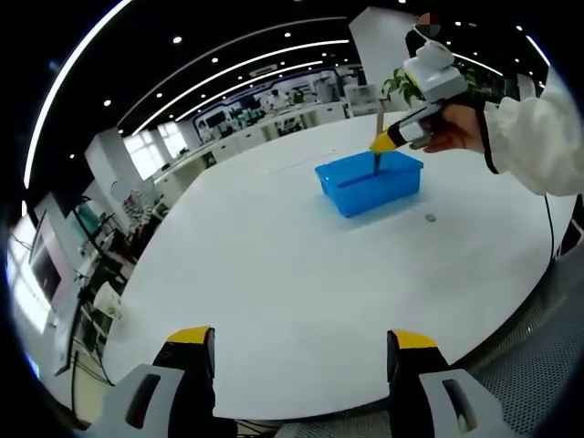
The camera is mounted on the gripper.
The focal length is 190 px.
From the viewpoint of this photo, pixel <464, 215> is 22 cm away.
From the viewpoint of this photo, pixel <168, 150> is 444 cm away.
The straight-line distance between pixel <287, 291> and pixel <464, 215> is 28 cm.
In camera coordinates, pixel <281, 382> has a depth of 15 cm.
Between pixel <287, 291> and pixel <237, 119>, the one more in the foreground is pixel <287, 291>.
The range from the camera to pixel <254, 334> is 19 cm.
